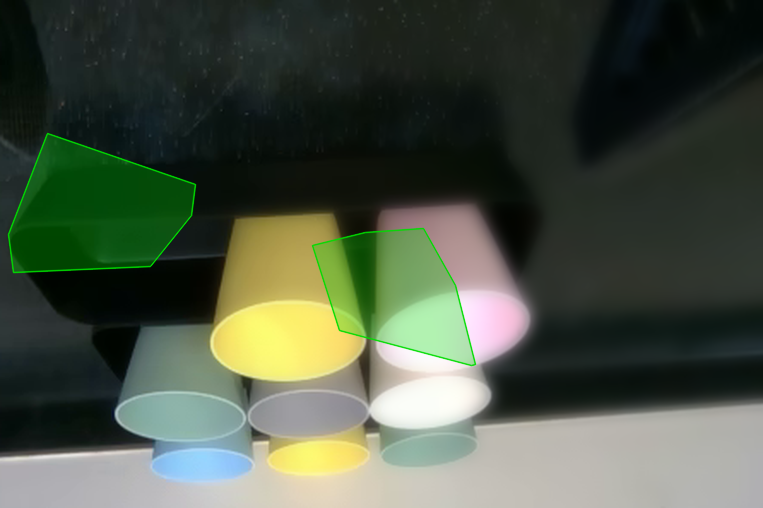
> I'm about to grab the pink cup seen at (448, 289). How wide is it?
approximately 66 mm
